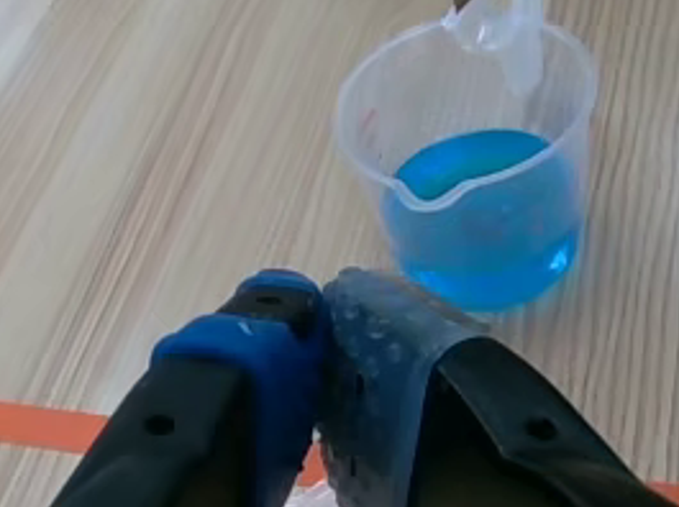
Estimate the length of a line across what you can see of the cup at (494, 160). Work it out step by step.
Actual span ≈ 11.2 cm
Edge pixels: (428, 24), (555, 284)
Apparent span = √((555 - 428)² + (284 - 24)²) = 289 px
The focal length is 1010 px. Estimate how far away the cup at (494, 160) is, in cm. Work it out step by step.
Depth = focal length × actual span / apparent span = 1010 × 11.2 / 289 = 39.1 cm
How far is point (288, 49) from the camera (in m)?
0.557
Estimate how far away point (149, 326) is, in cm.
46.0
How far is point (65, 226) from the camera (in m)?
0.523
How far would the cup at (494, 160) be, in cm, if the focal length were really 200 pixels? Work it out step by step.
Depth = focal length × actual span / apparent span = 200 × 11.2 / 289 = 7.8 cm
